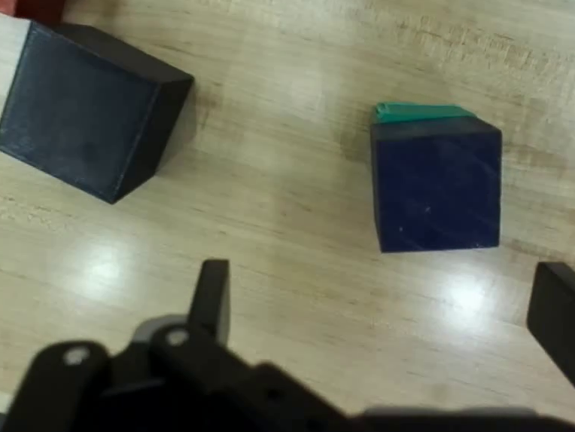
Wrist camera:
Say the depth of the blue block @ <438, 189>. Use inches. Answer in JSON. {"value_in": 9.4}
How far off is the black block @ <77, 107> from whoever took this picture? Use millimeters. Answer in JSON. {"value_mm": 259}
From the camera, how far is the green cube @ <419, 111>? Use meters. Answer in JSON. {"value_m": 0.289}
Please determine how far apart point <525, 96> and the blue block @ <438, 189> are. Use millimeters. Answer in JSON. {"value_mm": 110}
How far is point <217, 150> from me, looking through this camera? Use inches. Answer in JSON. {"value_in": 12.9}
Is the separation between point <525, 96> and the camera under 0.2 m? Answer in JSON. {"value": false}
